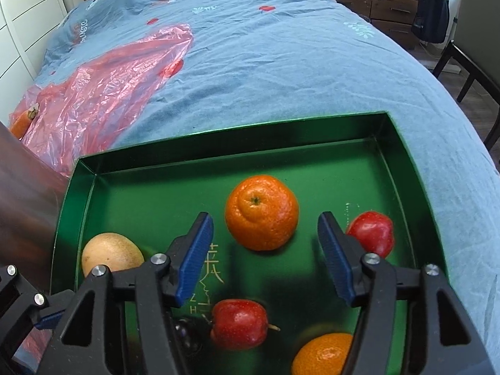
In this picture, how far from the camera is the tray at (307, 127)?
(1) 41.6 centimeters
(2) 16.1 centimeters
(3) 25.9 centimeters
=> (2) 16.1 centimeters
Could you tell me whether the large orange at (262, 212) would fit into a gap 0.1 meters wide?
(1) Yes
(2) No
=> (1) Yes
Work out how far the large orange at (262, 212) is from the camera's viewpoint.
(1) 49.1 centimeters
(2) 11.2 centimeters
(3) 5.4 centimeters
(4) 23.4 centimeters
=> (2) 11.2 centimeters
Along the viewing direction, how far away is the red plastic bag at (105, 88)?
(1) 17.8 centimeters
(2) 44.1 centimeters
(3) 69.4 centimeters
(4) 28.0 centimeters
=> (4) 28.0 centimeters
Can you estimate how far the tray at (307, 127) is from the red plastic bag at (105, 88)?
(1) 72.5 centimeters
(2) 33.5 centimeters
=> (2) 33.5 centimeters
